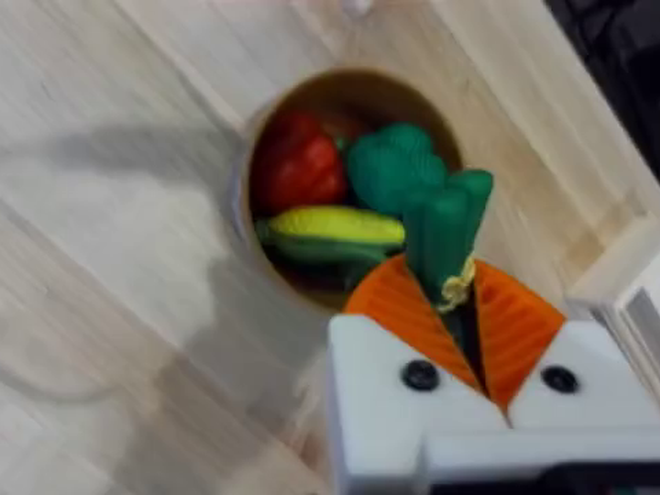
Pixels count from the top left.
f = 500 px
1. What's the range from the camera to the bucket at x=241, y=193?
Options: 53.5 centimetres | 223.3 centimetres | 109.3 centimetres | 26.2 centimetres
26.2 centimetres
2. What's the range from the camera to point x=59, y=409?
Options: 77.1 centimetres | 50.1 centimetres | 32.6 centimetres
32.6 centimetres
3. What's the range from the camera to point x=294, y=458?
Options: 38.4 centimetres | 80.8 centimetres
38.4 centimetres
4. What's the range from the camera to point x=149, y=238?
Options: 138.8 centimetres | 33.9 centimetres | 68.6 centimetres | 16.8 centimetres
33.9 centimetres
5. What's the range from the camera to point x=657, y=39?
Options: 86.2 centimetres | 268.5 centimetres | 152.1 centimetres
152.1 centimetres
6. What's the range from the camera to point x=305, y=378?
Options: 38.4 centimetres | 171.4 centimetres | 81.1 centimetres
38.4 centimetres
